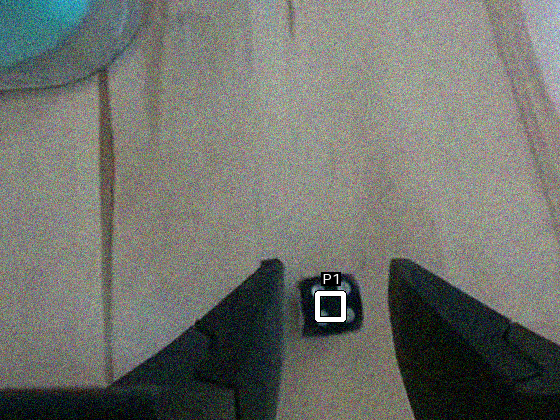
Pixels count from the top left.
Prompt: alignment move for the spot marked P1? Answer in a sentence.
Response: Relative to where the gripper currently aims, the spot marked P1 lies 0.003 m left and 0.005 m down.

